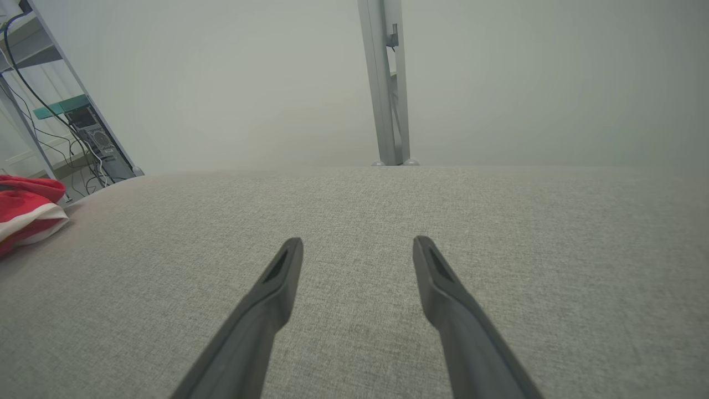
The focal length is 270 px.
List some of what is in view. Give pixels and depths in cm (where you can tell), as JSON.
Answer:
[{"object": "grey post", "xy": [387, 83], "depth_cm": 55.1}, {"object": "garment", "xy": [27, 214]}]

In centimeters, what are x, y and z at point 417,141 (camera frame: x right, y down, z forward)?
(14.4, -17.6, 60.0)

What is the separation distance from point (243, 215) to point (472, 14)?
1.578ft

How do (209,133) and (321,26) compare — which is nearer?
(321,26)

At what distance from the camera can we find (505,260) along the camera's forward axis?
0.174 m

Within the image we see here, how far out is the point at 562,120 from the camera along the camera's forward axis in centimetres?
47.4

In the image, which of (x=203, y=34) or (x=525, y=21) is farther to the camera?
(x=203, y=34)

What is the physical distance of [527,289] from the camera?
0.153 meters

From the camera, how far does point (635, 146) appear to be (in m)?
0.450

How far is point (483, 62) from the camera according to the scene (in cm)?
47.0

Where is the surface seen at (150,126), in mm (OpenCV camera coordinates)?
(-648, -304, 861)

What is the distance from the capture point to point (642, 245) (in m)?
0.166

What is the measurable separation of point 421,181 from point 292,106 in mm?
470

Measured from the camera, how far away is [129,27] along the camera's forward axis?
2.191 feet

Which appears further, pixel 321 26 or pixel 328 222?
pixel 321 26

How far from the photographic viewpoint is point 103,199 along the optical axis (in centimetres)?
44.5

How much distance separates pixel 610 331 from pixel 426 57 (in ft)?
1.692

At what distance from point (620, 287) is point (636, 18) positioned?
0.475m
